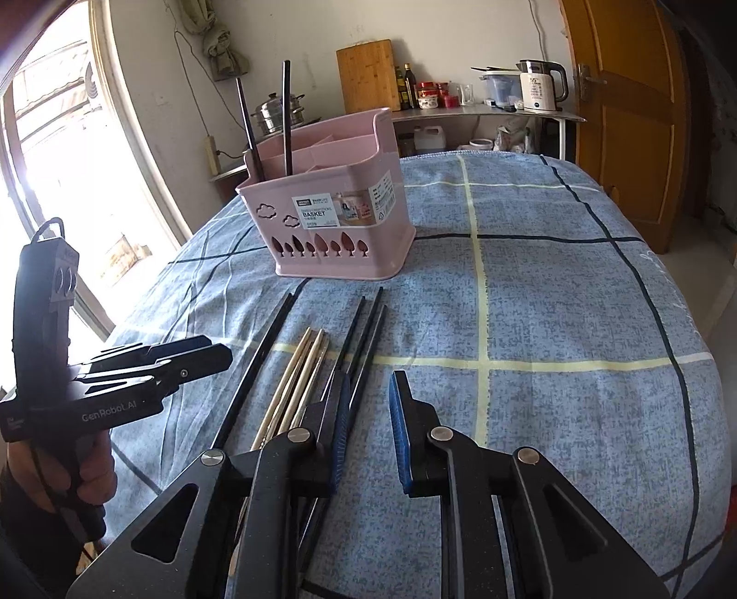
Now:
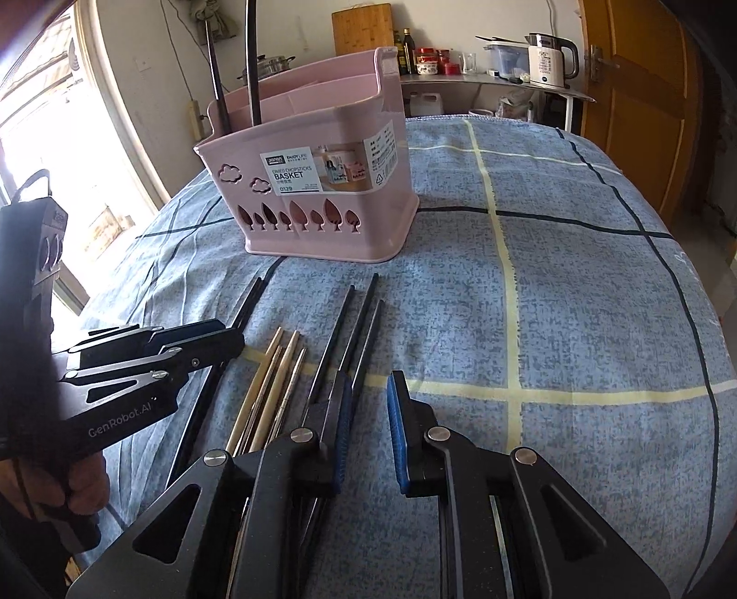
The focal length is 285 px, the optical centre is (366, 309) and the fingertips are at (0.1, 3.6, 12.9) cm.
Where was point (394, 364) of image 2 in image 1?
[394, 348]
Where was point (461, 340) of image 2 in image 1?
[443, 329]
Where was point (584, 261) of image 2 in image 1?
[548, 268]
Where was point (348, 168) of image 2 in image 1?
[358, 208]
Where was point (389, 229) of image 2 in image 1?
[391, 253]
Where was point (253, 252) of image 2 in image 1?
[283, 275]
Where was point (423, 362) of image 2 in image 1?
[416, 346]
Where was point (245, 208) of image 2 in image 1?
[277, 239]
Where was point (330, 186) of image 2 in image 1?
[345, 222]
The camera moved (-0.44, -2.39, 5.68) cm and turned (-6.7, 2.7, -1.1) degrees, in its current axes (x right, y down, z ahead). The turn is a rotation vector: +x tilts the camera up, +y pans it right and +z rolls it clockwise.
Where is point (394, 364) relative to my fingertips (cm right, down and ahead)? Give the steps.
In image 1: (394, 348)
Lens distortion: small
Without the rotation = (394, 348) rotated by (6.7, -2.7, 1.1) degrees = (380, 315)
Disparity in y = 315 - 364 = -49 px
Pixels from centre = 315 - 309 = 6 px
Depth = (focal length * move down - pixels from centre * move ahead) / disparity = (285 * (-2.39) - 6 * 5.68) / (-49) = (-681.15 - 34.08) / (-49) = -715.23 / (-49) = 14.6 cm
Right of the camera = (x - centre x) * depth / focal length = (394 - 366) * 14.6 / 285 = 1.4 cm
Down from the camera = (y - centre y) * depth / focal length = (364 - 309) * 14.6 / 285 = 2.8 cm
From the fingertips = (right, down, depth) - fingertips = (1.4, 2.8, 14.6) - (0.1, 3.6, 12.9) = (1.3, -0.8, 1.7) cm
If I closed now, would that point be between the fingertips? no
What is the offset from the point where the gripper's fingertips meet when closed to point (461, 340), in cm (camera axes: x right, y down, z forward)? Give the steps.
In image 1: (443, 329)
Lens distortion: small
Without the rotation = (443, 329) rotated by (6.7, -2.7, 1.1) degrees = (429, 297)
Disparity in y = 297 - 340 = -43 px
Pixels from centre = 297 - 309 = -12 px
Depth = (focal length * move down - pixels from centre * move ahead) / disparity = (285 * (-2.39) - (-12) * 5.68) / (-43) = (-681.15 - (-68.16)) / (-43) = -612.99 / (-43) = 14.3 cm
Right of the camera ≈ 5.0 cm
Down from the camera ≈ 1.6 cm
From the fingertips = (right, down, depth) - fingertips = (5.0, 1.6, 14.3) - (0.1, 3.6, 12.9) = (4.9, -2.0, 1.4) cm
If I closed now, would that point be between the fingertips? no
